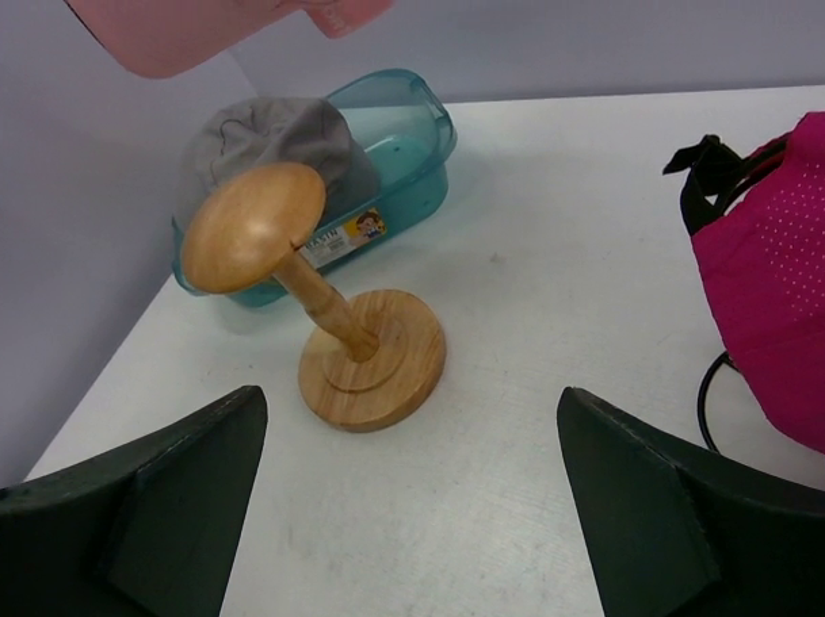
How much further along its pointing direction must the tool tip go to reach the level of the pink cap near (157, 39)?
To be level with the pink cap near (157, 39), the gripper must still advance 0.272m.
What's the horizontal offset of the pink cap near (157, 39) from the tool tip in this view?
The side offset from the fingertips to the pink cap near (157, 39) works out to 0.159m left.
